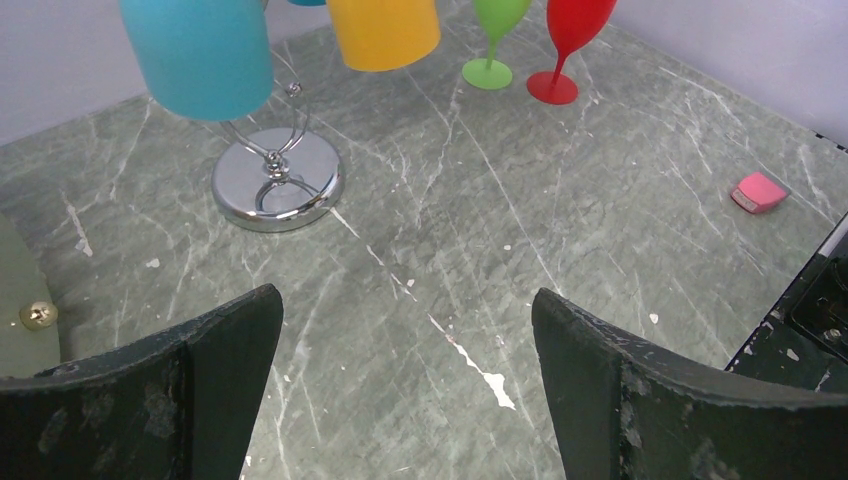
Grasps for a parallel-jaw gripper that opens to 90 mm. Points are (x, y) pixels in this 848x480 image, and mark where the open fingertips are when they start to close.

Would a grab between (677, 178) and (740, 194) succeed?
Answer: No

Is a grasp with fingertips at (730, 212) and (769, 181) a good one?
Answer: Yes

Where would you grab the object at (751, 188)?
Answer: [[721, 188], [786, 205]]

